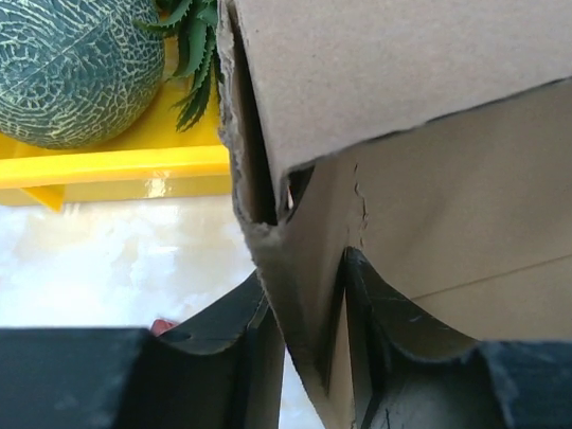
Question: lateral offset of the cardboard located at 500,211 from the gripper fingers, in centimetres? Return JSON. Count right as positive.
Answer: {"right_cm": 8.7}

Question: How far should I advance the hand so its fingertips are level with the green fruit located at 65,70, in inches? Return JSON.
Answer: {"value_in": 3.7}

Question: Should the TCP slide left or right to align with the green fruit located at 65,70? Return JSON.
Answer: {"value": "left"}

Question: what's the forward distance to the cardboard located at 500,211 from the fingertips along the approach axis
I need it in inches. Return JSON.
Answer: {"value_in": 1.7}

